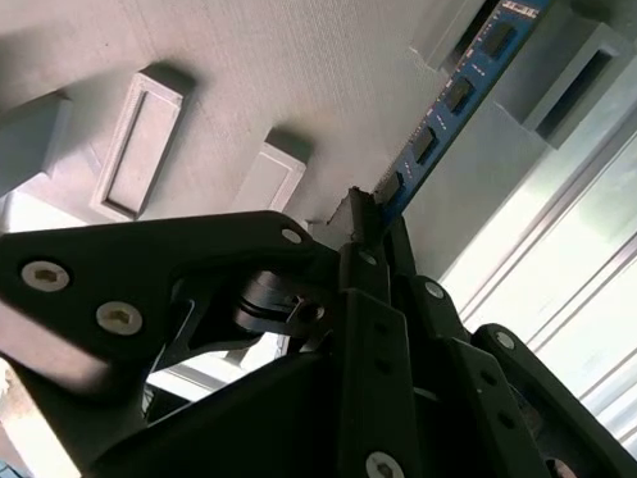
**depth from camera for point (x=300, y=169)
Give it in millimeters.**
181 millimeters

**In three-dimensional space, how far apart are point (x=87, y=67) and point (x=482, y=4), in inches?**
5.2 inches

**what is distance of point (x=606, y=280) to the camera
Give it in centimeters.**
21.2 centimeters

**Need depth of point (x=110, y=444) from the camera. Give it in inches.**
2.7 inches

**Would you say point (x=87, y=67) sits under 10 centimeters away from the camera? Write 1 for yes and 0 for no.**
0

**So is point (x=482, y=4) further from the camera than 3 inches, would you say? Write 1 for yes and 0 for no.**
1

